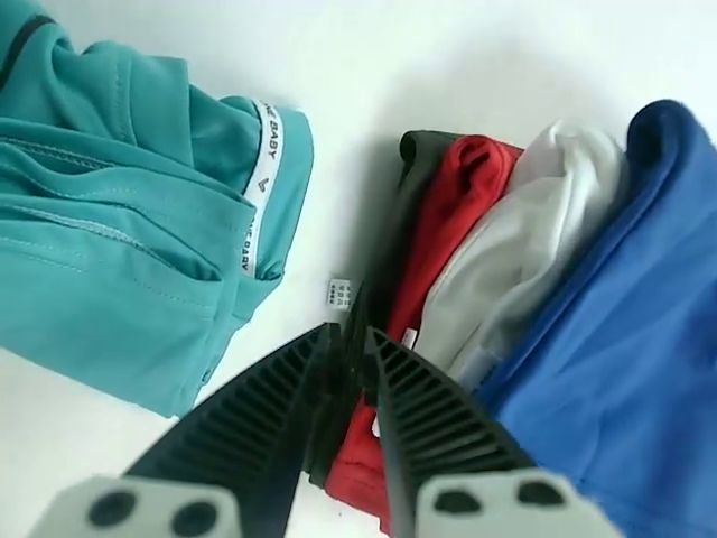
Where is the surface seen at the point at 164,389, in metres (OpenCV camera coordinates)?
(-0.074, 0.044, 0.185)

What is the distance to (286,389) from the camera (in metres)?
0.106

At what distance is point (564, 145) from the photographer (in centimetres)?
16.9

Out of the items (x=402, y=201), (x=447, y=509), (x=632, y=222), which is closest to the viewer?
(x=447, y=509)

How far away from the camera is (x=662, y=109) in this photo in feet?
0.541

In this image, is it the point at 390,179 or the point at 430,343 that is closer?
the point at 430,343

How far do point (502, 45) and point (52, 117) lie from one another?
18.2cm

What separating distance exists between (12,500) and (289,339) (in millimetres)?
127

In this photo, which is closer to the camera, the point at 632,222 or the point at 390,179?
the point at 632,222

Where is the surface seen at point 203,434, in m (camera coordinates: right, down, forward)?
(-0.030, 0.030, 0.092)

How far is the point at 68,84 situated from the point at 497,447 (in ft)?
0.584

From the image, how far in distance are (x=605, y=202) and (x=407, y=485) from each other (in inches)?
4.71

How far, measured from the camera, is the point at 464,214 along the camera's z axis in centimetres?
17.8

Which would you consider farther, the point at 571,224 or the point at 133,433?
the point at 133,433

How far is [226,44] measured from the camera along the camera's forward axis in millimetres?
199

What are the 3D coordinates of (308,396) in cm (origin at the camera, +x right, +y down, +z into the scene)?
(-1.3, 2.8, 11.3)

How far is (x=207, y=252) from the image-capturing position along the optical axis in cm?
18.0

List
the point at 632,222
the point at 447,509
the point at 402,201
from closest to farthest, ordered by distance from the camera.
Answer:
the point at 447,509, the point at 632,222, the point at 402,201

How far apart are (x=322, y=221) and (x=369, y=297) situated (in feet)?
0.128

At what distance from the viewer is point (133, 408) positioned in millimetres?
208

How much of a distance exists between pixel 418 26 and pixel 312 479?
0.198 meters

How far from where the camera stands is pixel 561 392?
0.571 feet

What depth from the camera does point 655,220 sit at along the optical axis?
0.501 ft
